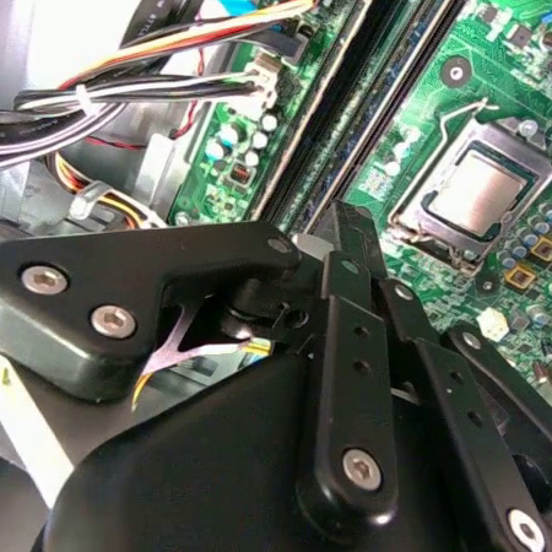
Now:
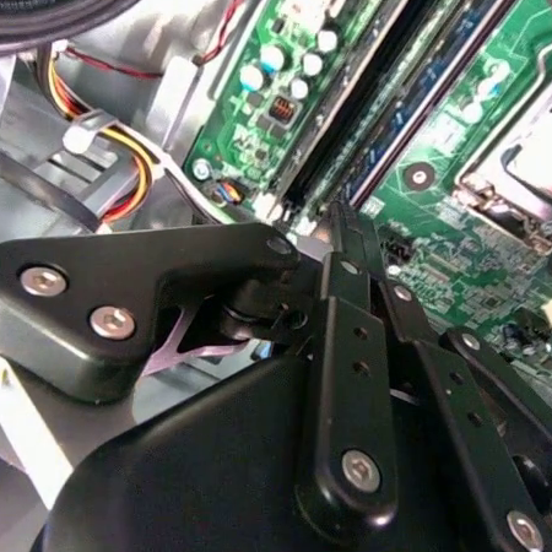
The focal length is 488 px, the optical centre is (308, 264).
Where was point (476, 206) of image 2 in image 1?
[408, 239]
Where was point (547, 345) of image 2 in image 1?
hidden
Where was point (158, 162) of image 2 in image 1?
[146, 218]
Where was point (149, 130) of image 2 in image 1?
[139, 191]
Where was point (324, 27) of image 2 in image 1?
[265, 113]
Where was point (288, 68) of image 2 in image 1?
[244, 140]
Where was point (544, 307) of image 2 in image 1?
[478, 318]
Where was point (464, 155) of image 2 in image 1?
[393, 199]
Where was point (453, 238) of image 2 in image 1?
[393, 265]
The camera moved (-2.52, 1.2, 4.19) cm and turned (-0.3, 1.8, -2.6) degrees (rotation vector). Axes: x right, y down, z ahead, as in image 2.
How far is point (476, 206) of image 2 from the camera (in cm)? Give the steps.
In image 1: (408, 239)
Lens distortion: small
Corrected for the turn = (408, 239) rotated by (0.3, -1.8, 2.6) degrees = (393, 241)
Parallax in x = 393 - 476 = -83 px
Pixels from centre = 393 - 308 = 85 px
Depth = (focal length * move right - pixels from centre * move ahead) / parallax = (488 * (-2.52) - 85 * 4.19) / (-83) = (-1229.76 - 356.15) / (-83) = -1585.91 / (-83) = 19.1 cm
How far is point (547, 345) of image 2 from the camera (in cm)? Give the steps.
In image 1: hidden, so can't triangulate
Depth ≈ 22.8 cm
